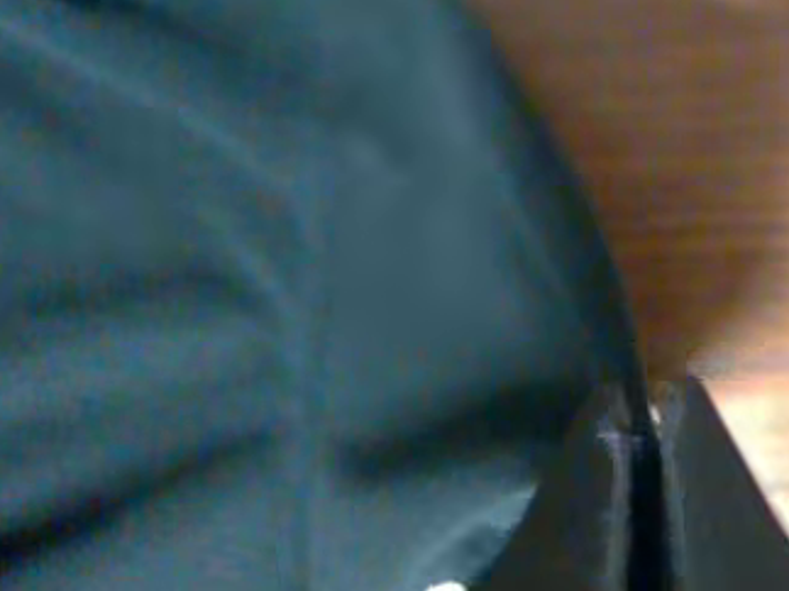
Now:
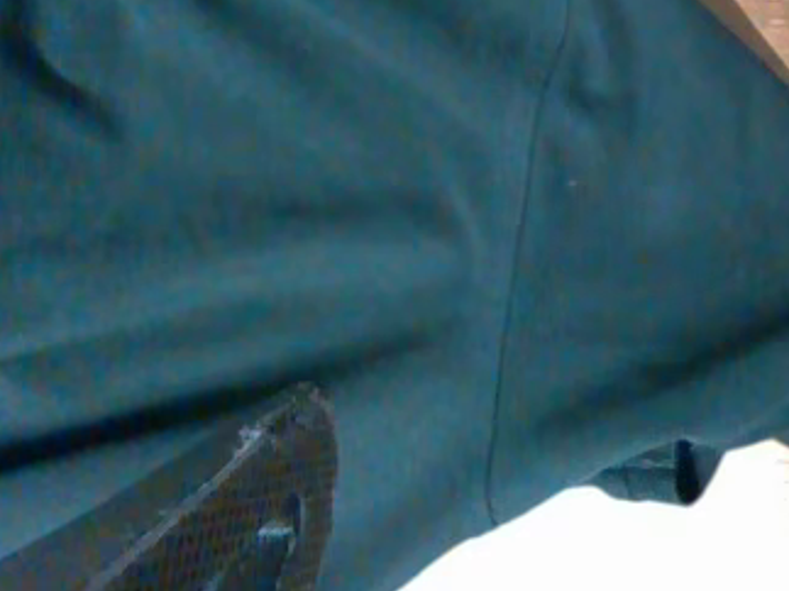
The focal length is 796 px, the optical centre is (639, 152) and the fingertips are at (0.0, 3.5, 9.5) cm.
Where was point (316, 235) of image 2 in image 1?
[100, 328]
